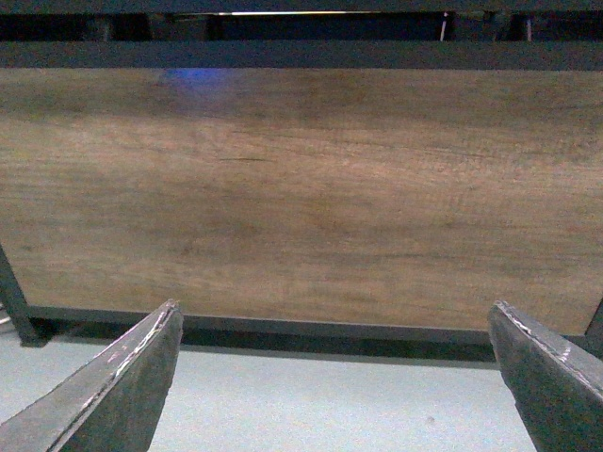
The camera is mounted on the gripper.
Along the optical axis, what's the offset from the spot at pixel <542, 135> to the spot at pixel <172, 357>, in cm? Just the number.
-35.6
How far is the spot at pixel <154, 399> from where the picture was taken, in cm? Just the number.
8.5
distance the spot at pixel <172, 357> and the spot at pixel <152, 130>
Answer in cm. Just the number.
45.4
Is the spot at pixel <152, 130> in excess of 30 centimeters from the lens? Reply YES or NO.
YES
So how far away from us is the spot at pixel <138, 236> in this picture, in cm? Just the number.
57.1
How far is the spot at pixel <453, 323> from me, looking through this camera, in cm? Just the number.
61.6
